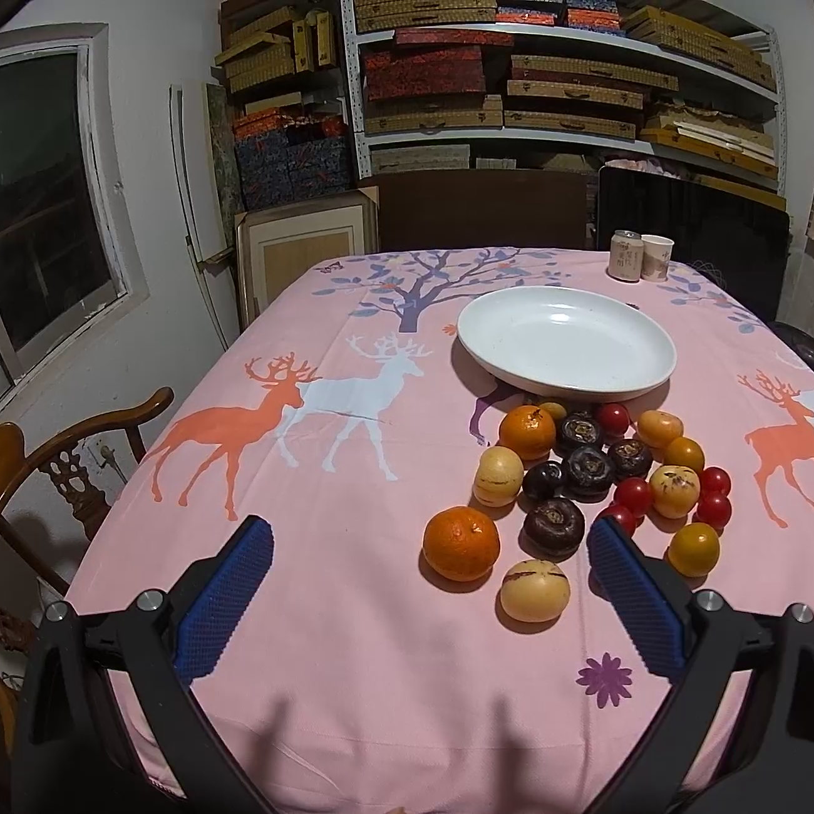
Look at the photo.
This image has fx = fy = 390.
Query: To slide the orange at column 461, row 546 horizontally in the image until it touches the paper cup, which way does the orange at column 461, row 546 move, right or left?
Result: right
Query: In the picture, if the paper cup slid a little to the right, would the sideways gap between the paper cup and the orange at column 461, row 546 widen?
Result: yes
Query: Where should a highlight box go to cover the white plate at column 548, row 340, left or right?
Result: right
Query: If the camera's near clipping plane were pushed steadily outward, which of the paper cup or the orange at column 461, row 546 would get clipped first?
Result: the orange
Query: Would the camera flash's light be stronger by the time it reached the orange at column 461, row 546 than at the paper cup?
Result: yes
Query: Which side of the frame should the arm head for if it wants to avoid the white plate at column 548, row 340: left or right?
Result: left
